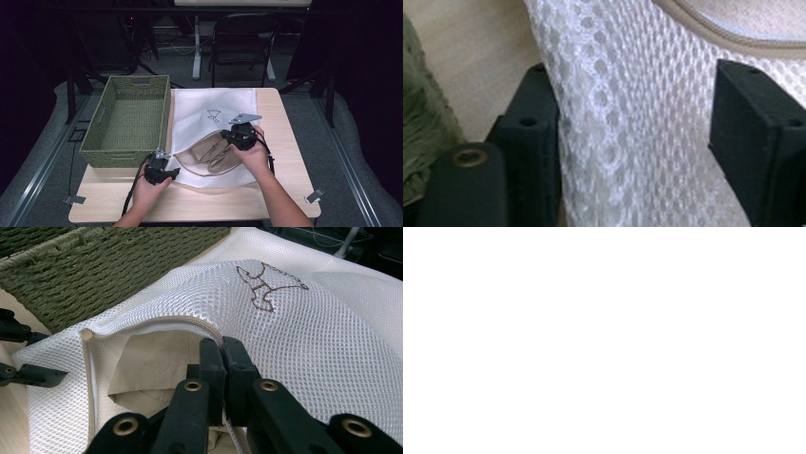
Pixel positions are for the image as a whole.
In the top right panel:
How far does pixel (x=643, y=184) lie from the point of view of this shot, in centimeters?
Around 8.8 centimeters.
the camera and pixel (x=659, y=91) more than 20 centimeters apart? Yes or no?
no
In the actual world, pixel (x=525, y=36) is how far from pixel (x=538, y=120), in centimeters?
The distance is about 6.4 centimeters.
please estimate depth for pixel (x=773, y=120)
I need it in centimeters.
It's about 7.0 centimeters away.
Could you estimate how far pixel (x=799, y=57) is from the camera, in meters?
Roughly 0.124 meters.
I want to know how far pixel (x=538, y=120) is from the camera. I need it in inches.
About 2.7 inches from the camera.
